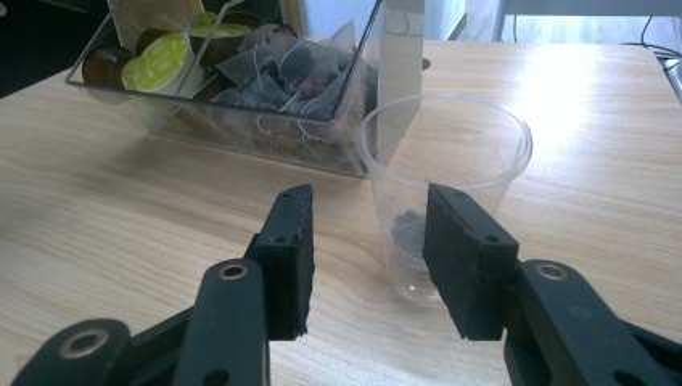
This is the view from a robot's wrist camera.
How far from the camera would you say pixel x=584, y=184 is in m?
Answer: Looks like 0.242 m.
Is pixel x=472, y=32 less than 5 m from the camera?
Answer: yes
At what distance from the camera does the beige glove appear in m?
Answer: I can't find the beige glove in this picture.
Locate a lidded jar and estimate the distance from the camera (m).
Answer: This photo doesn't show any lidded jar.
